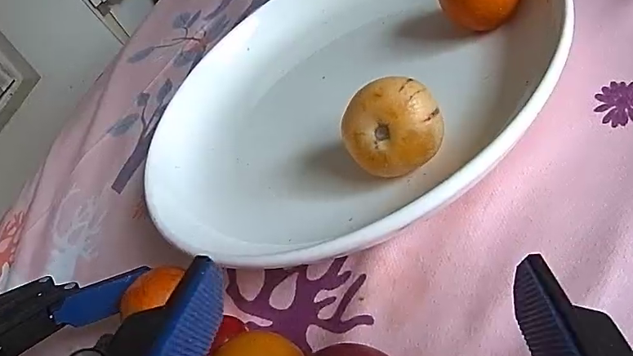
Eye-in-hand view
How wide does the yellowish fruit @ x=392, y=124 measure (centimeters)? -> 4.4 cm.
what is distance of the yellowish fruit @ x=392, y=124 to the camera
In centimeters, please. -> 21.5 cm.
